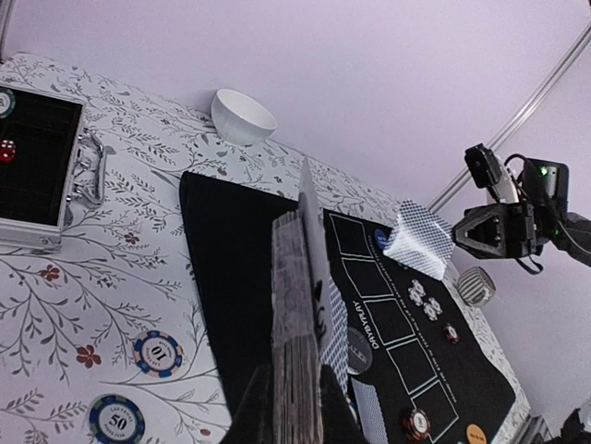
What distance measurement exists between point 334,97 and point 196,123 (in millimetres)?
284

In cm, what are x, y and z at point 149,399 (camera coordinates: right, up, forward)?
(-10.4, -13.2, 18.7)

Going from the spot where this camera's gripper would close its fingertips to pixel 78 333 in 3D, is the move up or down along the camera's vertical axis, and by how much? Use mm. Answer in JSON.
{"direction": "down", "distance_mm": 34}

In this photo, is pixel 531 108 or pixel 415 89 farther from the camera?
pixel 531 108

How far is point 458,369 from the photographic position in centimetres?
45.4

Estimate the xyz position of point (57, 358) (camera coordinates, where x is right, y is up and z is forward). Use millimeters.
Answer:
(-165, -98, 163)

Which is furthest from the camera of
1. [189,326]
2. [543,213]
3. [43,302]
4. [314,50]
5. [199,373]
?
[314,50]

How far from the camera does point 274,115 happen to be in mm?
602

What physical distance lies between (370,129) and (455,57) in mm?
274

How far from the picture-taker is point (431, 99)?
2.205ft

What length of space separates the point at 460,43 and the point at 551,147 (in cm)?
43.8

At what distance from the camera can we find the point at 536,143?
0.73 meters

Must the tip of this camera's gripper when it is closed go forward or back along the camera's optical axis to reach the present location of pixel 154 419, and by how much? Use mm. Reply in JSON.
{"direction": "forward", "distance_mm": 85}

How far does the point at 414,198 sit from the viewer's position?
0.93 metres

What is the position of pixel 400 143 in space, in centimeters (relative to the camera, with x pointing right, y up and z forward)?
(27.2, 18.7, 75.1)

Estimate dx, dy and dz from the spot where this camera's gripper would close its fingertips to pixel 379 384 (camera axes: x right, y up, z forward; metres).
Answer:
(0.104, -0.147, 0.239)

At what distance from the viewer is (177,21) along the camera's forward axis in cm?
41.6

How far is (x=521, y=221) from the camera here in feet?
0.98

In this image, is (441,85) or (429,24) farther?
(441,85)

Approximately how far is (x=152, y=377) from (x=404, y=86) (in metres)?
0.69

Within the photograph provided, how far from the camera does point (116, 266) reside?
0.25 meters

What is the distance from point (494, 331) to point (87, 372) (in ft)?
3.06

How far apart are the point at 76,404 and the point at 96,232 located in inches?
6.17

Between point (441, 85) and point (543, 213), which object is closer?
point (543, 213)

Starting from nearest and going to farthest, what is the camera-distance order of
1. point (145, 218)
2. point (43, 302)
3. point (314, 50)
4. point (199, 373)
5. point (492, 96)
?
point (43, 302) < point (199, 373) < point (145, 218) < point (314, 50) < point (492, 96)

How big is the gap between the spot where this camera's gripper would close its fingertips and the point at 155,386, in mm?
164

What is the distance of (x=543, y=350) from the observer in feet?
1.95
